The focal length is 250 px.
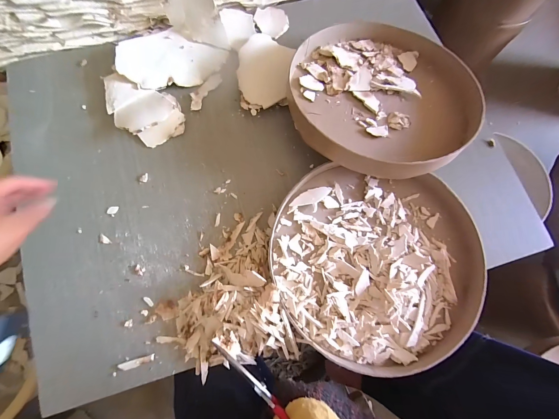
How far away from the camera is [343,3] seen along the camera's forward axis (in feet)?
1.69

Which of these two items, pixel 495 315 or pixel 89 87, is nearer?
pixel 89 87

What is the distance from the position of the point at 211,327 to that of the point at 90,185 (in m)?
0.31

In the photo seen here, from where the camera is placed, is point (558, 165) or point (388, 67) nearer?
point (388, 67)

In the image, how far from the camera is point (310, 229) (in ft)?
1.29

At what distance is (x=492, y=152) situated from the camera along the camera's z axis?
1.420 ft

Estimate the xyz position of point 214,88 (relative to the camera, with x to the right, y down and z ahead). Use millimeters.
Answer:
(-118, -222, 457)

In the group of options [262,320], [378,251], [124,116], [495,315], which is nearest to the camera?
[262,320]

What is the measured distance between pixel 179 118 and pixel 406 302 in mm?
458

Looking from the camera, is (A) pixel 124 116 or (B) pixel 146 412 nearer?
(A) pixel 124 116

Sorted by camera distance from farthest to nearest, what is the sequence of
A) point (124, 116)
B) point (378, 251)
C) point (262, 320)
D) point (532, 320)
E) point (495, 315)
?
point (495, 315)
point (532, 320)
point (124, 116)
point (378, 251)
point (262, 320)

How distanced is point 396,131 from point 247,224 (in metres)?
0.28

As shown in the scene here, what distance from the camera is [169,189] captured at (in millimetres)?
418

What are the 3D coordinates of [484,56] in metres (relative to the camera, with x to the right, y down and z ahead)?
(0.700, -0.526, 0.856)

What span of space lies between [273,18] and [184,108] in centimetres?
25.8

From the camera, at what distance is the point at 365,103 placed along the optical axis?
0.41 m

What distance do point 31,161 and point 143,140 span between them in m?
0.20

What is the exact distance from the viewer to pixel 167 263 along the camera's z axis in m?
0.39

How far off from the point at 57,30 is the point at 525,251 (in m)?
0.89

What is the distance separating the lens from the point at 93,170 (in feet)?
1.38

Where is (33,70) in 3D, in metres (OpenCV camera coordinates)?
(-0.445, -0.252, 0.454)

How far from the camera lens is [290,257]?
15.17 inches

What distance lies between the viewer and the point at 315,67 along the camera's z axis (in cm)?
43.3
